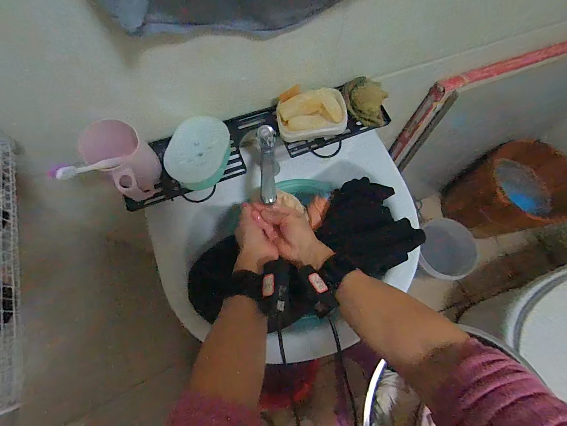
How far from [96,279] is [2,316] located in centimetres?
17.8

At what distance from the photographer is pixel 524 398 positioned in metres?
0.217

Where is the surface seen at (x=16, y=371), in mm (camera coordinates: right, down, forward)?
(-256, 152, 259)

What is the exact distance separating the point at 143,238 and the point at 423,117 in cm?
74.9

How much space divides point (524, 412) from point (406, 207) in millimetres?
404

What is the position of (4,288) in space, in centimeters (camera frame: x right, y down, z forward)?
(-27.4, 7.4, 26.6)

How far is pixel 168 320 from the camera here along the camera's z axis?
483 millimetres

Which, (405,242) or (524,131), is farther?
(524,131)

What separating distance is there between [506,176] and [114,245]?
3.803 feet

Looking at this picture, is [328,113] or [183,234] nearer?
[328,113]

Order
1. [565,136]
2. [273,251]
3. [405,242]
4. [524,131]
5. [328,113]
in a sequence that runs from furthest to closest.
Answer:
[524,131], [565,136], [405,242], [328,113], [273,251]

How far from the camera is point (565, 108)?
61.5cm

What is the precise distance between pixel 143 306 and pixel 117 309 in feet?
0.132

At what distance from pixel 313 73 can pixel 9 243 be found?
469 millimetres

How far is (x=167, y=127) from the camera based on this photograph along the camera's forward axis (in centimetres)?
43.4

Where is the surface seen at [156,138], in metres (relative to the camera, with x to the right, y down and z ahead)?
(-0.203, -0.119, 0.434)

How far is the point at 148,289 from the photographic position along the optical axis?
1.578 ft

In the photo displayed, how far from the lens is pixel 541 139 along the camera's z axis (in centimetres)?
73.6

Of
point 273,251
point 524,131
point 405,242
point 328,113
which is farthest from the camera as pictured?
point 524,131

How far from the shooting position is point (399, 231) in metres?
0.523

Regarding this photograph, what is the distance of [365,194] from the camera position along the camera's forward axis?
0.520 m

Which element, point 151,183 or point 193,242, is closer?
point 151,183

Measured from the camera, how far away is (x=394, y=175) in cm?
59.1
